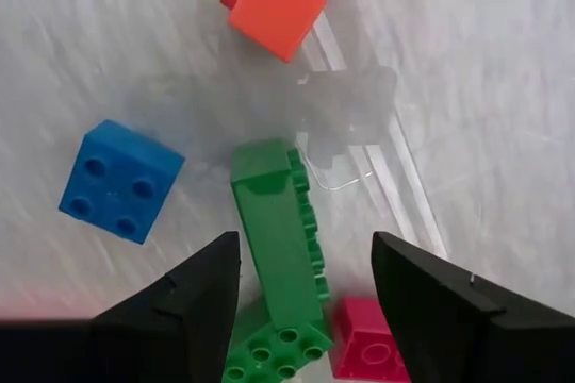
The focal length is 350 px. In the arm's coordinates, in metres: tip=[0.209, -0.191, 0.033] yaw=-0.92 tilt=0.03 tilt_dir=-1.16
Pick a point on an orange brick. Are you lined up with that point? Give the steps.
Orange brick: at (277, 25)
Where the gripper would land: (299, 238)
Gap right in the image ≈ -0.009 m
Gap up in the image ≈ 0.064 m
Image right, in the arm's axes = (cos(yaw), sin(yaw)) = (cos(-0.92), sin(-0.92)) = (0.606, -0.796)
Image up, in the arm's axes = (-sin(yaw), cos(yaw)) = (0.796, 0.606)
Move = gap right × image right + gap up × image up = -0.009 × (0.606, -0.796) + 0.064 × (0.796, 0.606) = (0.045, 0.046) m
New position = tip + move = (0.209, -0.191) + (0.045, 0.046) = (0.254, -0.145) m
Distance to move = √(0.045² + 0.046²) = 0.064 m
Lined up (within 0.02 m)? 0.064 ≥ 0.02, so no
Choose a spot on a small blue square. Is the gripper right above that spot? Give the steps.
Small blue square: at (121, 182)
Where the gripper would land: (299, 238)
Gap right in the image ≈ -0.061 m
Gap up in the image ≈ 0.017 m
Image right, in the arm's axes = (cos(yaw), sin(yaw)) = (cos(-0.92), sin(-0.92)) = (0.606, -0.796)
Image up, in the arm's axes = (-sin(yaw), cos(yaw)) = (0.796, 0.606)
Move = gap right × image right + gap up × image up = -0.061 × (0.606, -0.796) + 0.017 × (0.796, 0.606) = (-0.023, 0.059) m
New position = tip + move = (0.209, -0.191) + (-0.023, 0.059) = (0.186, -0.132) m
Distance to move = √((-0.023)² + 0.059²) = 0.063 m
Lined up (within 0.02 m)? 0.063 ≥ 0.02, so no
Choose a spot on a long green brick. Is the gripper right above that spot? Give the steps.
Long green brick: at (279, 255)
Where the gripper would land: (299, 238)
Gap right in the image ≈ -0.007 m
Gap up in the image ≈ -0.007 m
Image right, in the arm's axes = (cos(yaw), sin(yaw)) = (cos(-0.92), sin(-0.92)) = (0.606, -0.796)
Image up, in the arm's axes = (-sin(yaw), cos(yaw)) = (0.796, 0.606)
Move = gap right × image right + gap up × image up = -0.007 × (0.606, -0.796) + (-0.007) × (0.796, 0.606) = (-0.010, 0.001) m
New position = tip + move = (0.209, -0.191) + (-0.010, 0.001) = (0.199, -0.190) m
Distance to move = √((-0.010)² + 0.001²) = 0.010 m
Lined up (within 0.02 m)? 0.010 < 0.02, so yes
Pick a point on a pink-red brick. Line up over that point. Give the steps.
Pink-red brick: at (364, 340)
Where the gripper would land: (299, 238)
Gap right in the image ≈ 0.032 m
Gap up in the image ≈ -0.059 m
Image right, in the arm's axes = (cos(yaw), sin(yaw)) = (cos(-0.92), sin(-0.92)) = (0.606, -0.796)
Image up, in the arm's axes = (-sin(yaw), cos(yaw)) = (0.796, 0.606)
Move = gap right × image right + gap up × image up = 0.032 × (0.606, -0.796) + (-0.059) × (0.796, 0.606) = (-0.028, -0.061) m
New position = tip + move = (0.209, -0.191) + (-0.028, -0.061) = (0.181, -0.252) m
Distance to move = √((-0.028)² + (-0.061)²) = 0.067 m
Lined up before moving (within 0.02 m)? 0.067 ≥ 0.02, so no
